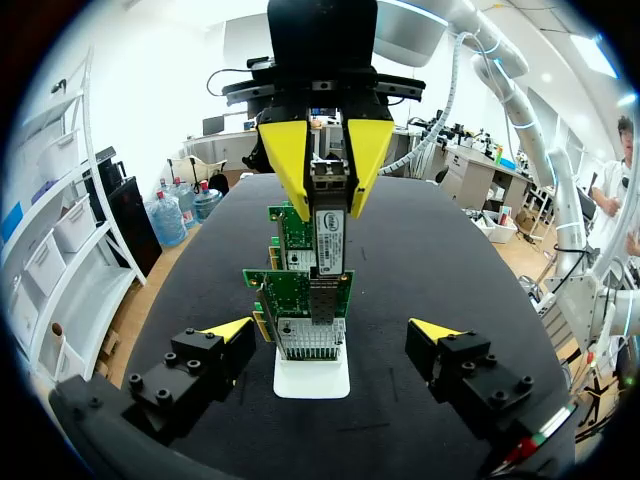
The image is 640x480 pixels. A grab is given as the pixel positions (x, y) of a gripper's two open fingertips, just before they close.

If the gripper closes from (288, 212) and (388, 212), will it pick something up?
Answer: Yes

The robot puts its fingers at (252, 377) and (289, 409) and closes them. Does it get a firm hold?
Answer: No

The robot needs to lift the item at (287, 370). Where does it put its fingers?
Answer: [[288, 205], [361, 245]]

